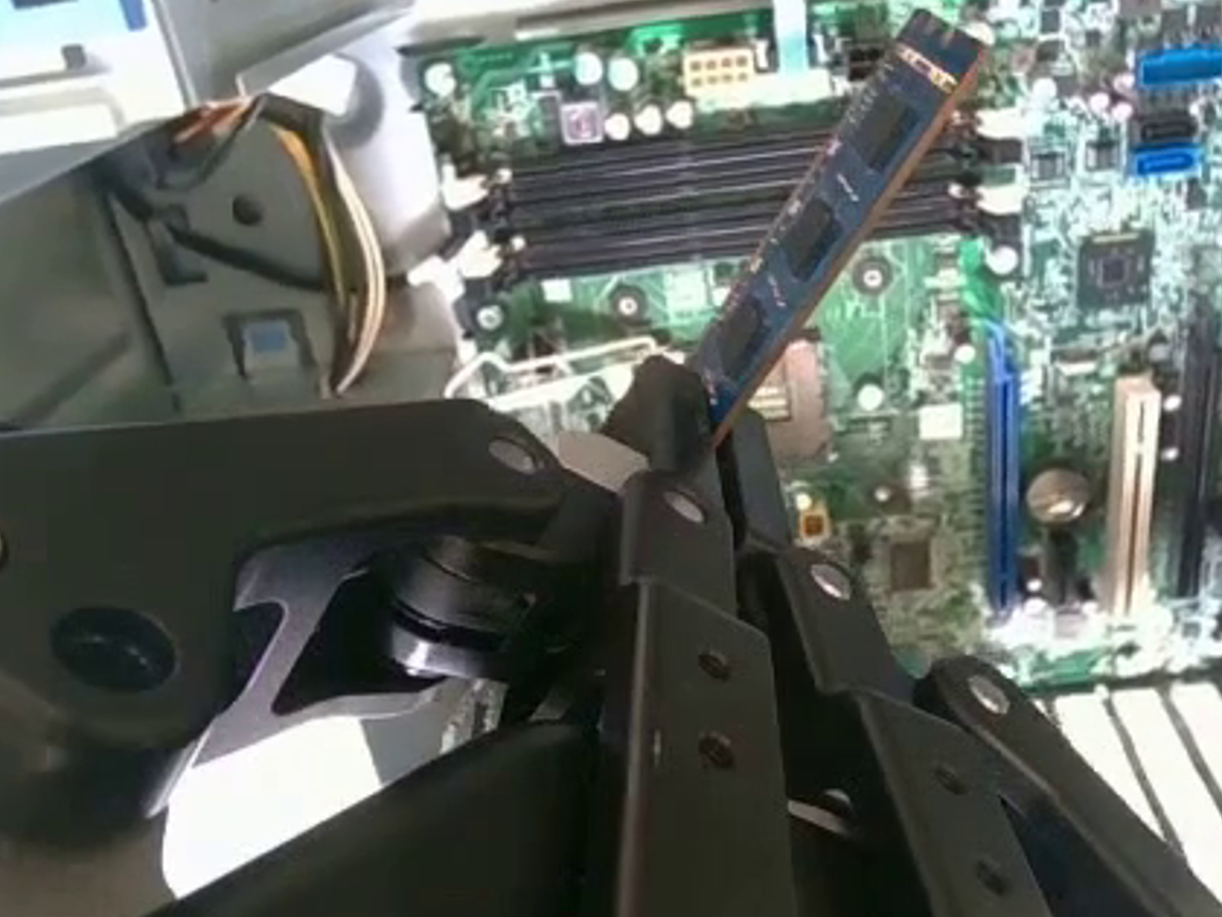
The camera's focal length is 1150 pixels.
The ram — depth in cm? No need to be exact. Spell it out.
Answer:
Fourteen centimetres
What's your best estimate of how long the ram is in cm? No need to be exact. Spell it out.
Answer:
Five centimetres
